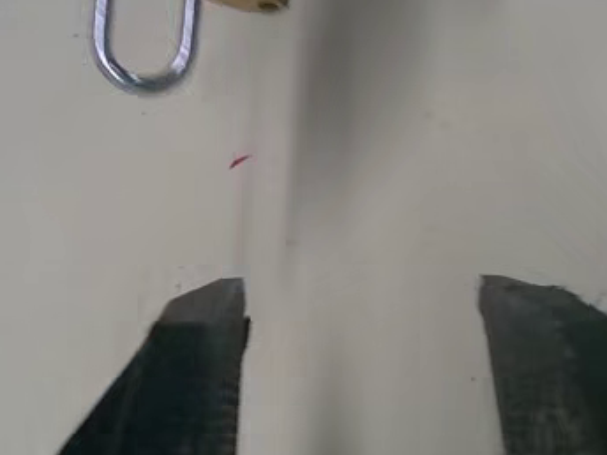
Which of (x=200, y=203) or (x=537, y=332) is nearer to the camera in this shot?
(x=537, y=332)

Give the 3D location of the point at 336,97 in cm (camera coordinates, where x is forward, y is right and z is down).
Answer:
(18.9, 0.9, -3.5)

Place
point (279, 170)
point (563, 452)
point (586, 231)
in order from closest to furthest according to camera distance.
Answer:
point (563, 452), point (586, 231), point (279, 170)

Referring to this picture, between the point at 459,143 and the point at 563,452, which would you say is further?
the point at 459,143

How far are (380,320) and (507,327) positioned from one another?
6.0 cm

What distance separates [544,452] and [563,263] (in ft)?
0.221

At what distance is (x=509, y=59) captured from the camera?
16.9cm

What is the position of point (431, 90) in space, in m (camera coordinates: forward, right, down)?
(0.175, 0.032, -0.034)

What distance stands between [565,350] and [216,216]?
0.125 metres

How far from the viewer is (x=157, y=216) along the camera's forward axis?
194 mm

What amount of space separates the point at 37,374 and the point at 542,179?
0.135 m

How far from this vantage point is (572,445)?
0.069 m

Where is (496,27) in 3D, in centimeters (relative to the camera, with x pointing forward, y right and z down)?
(17.6, 4.9, -5.1)

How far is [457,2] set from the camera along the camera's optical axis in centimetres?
18.8

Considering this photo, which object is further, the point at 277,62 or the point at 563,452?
the point at 277,62

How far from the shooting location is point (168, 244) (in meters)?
0.187

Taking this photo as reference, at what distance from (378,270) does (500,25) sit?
0.072 meters

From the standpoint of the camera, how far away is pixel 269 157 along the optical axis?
0.619ft

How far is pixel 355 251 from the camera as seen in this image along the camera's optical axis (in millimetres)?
163

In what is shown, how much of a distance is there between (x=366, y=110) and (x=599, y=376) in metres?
0.122

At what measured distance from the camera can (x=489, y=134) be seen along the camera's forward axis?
16.0 centimetres

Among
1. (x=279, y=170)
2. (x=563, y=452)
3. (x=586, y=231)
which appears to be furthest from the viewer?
(x=279, y=170)

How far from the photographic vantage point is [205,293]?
96mm
